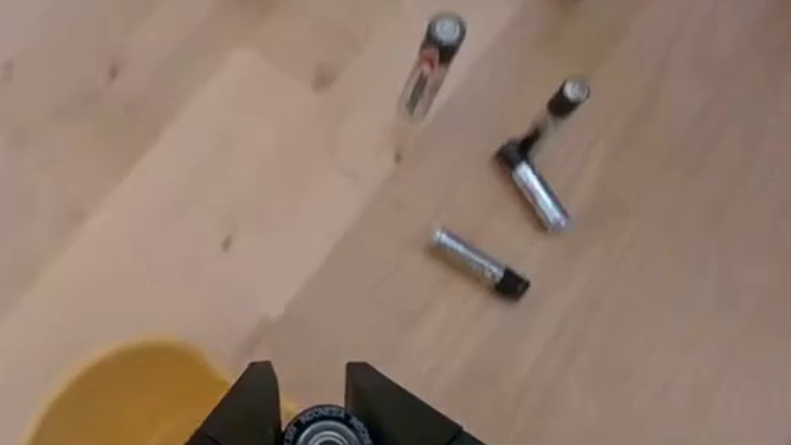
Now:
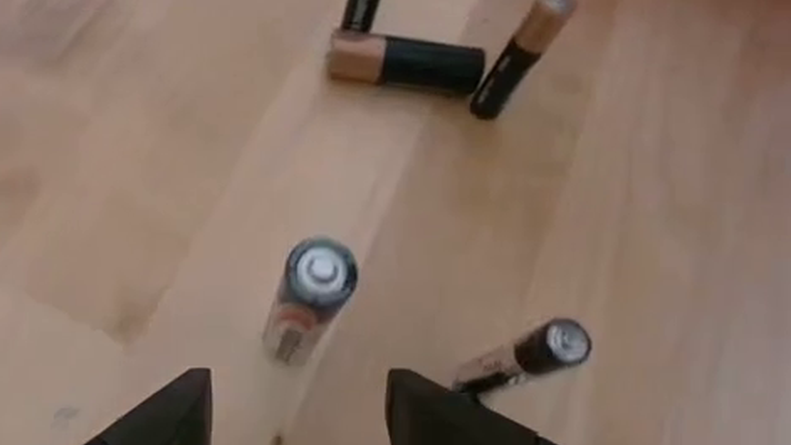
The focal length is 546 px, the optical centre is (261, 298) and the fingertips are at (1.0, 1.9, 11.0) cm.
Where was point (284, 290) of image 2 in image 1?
[425, 39]
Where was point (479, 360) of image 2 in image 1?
[528, 125]
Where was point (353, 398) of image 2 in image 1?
[449, 142]
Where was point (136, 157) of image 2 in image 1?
out of view
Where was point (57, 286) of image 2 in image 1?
[281, 56]
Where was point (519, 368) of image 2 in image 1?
[549, 114]
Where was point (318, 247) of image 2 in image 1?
[447, 16]
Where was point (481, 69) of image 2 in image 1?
out of view
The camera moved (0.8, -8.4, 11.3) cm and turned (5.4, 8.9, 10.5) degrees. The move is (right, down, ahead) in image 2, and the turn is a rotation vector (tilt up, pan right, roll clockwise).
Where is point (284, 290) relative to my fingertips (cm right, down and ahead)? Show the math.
Same point in image 1: (425, 39)
Lens distortion: small
Without the rotation = (425, 39) rotated by (-5.4, -8.9, -10.5) degrees = (290, 89)
Shift in y = 89 − 290 = -201 px
Pixels from centre = 89 − 298 = -209 px
Depth = (focal length × move down − pixels from centre × move ahead) ÷ shift = (546 × (-8.4) − (-209) × 11.3) ÷ (-201) = (-4586.4 − (-2361.7)) ÷ (-201) = -2224.7 ÷ (-201) = 11.1 cm
Right of the camera = (x − centre x) × depth ÷ focal length = (284 − 261) × 11.1 ÷ 546 = 0.5 cm
Down from the camera = (y − centre y) × depth ÷ focal length = (290 − 298) × 11.1 ÷ 546 = -0.2 cm
Offset = (right, down, depth) − fingertips = (0.5, -0.2, 11.1) − (1.0, 1.9, 11.0) = (-0.5, -2.1, 0.1) cm
Would closing now pinch that exact spot? no
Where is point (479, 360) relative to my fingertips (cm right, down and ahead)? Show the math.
Same point in image 1: (528, 125)
Lens distortion: small
Without the rotation = (528, 125) rotated by (-5.4, -8.9, -10.5) degrees = (397, 154)
Shift in y = 154 − 360 = -206 px
Pixels from centre = 154 − 298 = -144 px
Depth = (focal length × move down − pixels from centre × move ahead) ÷ shift = (546 × (-8.4) − (-144) × 11.3) ÷ (-206) = (-4586.4 − (-1627.2)) ÷ (-206) = -2959.2 ÷ (-206) = 14.4 cm
Right of the camera = (x − centre x) × depth ÷ focal length = (479 − 261) × 14.4 ÷ 546 = 5.7 cm
Down from the camera = (y − centre y) × depth ÷ focal length = (360 − 298) × 14.4 ÷ 546 = 1.6 cm
Offset = (right, down, depth) − fingertips = (5.7, 1.6, 14.4) − (1.0, 1.9, 11.0) = (4.7, -0.3, 3.4) cm
Would closing now pinch that exact spot? no
